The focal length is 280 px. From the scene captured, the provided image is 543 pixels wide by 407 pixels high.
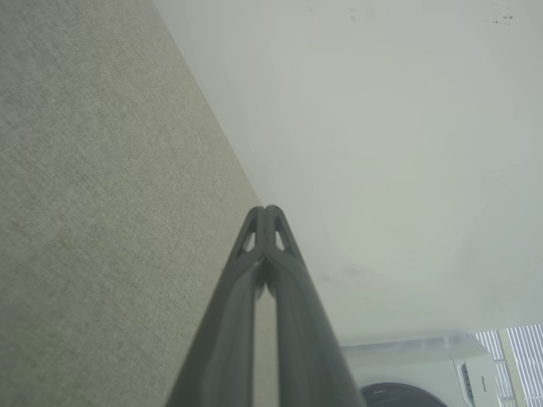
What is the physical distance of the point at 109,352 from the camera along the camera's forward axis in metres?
0.163

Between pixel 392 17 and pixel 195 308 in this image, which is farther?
pixel 392 17

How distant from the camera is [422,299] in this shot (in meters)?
0.967

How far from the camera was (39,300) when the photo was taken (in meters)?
0.134

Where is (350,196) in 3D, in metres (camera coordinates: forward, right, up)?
(0.721, 0.207, 0.020)

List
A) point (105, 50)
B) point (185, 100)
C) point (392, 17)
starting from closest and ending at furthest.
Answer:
point (105, 50) → point (185, 100) → point (392, 17)

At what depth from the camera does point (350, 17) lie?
1.573ft

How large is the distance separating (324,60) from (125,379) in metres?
0.562

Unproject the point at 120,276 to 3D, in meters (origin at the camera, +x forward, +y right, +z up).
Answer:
(0.180, -0.097, -0.047)

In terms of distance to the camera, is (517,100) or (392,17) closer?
(392,17)

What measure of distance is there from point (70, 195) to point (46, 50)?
0.303 ft

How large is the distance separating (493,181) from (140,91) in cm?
78.5

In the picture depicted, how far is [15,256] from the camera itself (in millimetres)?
128

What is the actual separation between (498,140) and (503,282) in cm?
49.7

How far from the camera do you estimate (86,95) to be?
18.4cm

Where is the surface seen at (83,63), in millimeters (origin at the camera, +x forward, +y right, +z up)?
(187, -131, 98)

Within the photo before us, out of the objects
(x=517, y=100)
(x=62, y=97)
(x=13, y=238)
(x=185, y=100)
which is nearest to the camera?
(x=13, y=238)

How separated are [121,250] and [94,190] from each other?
0.042m

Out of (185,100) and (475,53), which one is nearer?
(185,100)

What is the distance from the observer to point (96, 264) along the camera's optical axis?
165mm

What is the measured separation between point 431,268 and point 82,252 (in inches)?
37.47

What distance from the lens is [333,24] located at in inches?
19.23

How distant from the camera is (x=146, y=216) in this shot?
0.691ft
